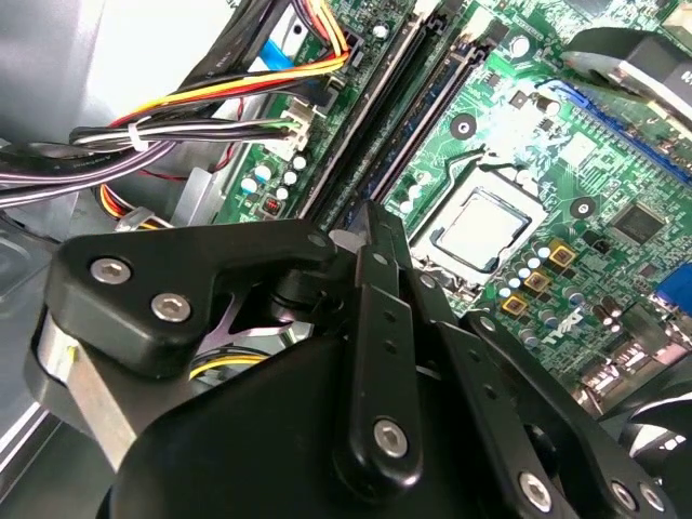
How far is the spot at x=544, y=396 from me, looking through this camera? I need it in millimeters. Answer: Roughly 102 mm.
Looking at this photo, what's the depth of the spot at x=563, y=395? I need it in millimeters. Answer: Roughly 107 mm.
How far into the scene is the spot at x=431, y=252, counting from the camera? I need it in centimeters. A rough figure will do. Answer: Roughly 22 cm.
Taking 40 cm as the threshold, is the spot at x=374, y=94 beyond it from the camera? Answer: No.
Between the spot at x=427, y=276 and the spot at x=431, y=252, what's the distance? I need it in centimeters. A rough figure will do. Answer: Roughly 9 cm.
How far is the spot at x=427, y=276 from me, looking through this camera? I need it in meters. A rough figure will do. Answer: Roughly 0.14 m.
